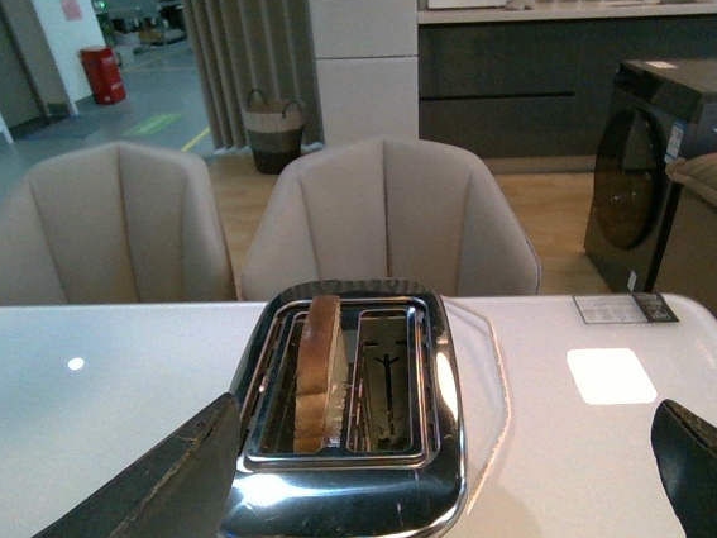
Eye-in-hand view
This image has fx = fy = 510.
The arm's lateral step to align the jaws with the bread is 5.9 centimeters to the left.
For the fingers to line up with the toaster seen at <354, 518>, the hand should shift 3.3 centimeters to the left.
The approach depth from the fingertips to the toaster seen at <354, 518> is about 9.0 centimeters.
Viewed through the wrist-mounted camera, the toaster seen at <354, 518> is displaced vertically from the gripper's boresight by 15.3 centimeters down.
